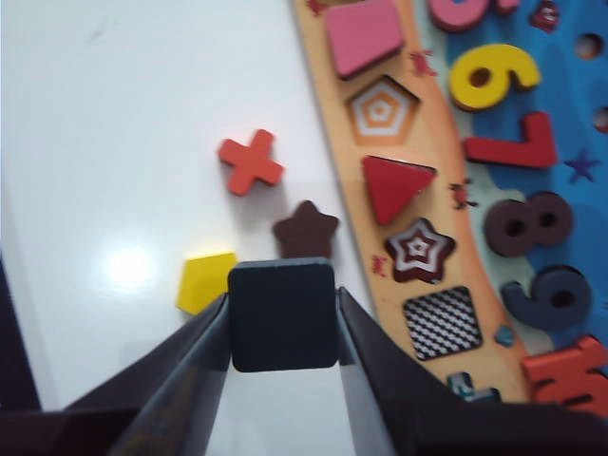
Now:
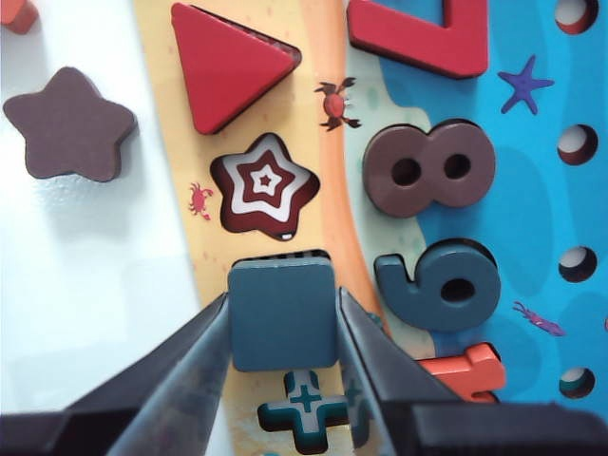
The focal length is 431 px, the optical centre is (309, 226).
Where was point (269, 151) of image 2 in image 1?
[418, 229]
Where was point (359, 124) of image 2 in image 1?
[477, 204]
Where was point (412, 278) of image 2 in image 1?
[528, 296]
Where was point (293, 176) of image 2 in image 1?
[435, 242]
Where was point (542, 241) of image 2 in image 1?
out of view
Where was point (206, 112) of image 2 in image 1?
[383, 212]
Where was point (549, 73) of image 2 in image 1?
[597, 157]
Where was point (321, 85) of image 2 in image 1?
[450, 185]
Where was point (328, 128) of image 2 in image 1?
[457, 209]
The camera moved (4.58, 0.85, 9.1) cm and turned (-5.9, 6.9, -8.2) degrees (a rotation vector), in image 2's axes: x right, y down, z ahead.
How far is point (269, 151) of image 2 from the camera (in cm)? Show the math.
In image 1: (418, 229)
Lens distortion: small
Corrected for the turn = (418, 229) rotated by (5.9, -6.9, 8.2) degrees = (366, 197)
Disparity in x = 366 - 269 = 97 px
Pixels from centre = 366 - 309 = 57 px
Depth = (focal length * move right - pixels from centre * move ahead) / disparity = (431 * 4.58 - 57 * 9.1) / 97 = (1973.98 - 518.7) / 97 = 1455.28 / 97 = 15.0 cm
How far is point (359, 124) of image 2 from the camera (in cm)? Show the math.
In image 1: (477, 204)
Lens distortion: small
Corrected for the turn = (477, 204) rotated by (5.9, -6.9, 8.2) degrees = (425, 181)
Disparity in x = 425 - 359 = 66 px
Pixels from centre = 425 - 309 = 116 px
Depth = (focal length * move right - pixels from centre * move ahead) / disparity = (431 * 4.58 - 116 * 9.1) / 66 = (1973.98 - 1055.6) / 66 = 918.38 / 66 = 13.9 cm
